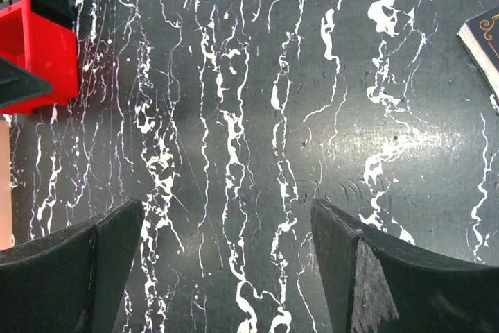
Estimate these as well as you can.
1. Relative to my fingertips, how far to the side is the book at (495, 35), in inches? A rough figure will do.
right by 8 in
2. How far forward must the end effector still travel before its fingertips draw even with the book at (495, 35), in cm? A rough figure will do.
around 15 cm
